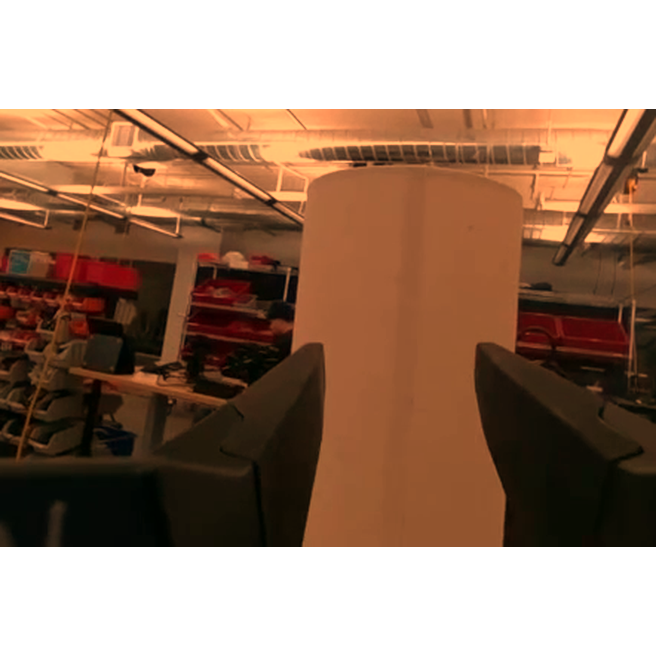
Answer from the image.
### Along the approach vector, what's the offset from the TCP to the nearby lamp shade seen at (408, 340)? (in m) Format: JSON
{"estimate_m": 0.158}

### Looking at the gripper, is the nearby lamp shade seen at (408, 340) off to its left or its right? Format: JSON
{"estimate": "right"}

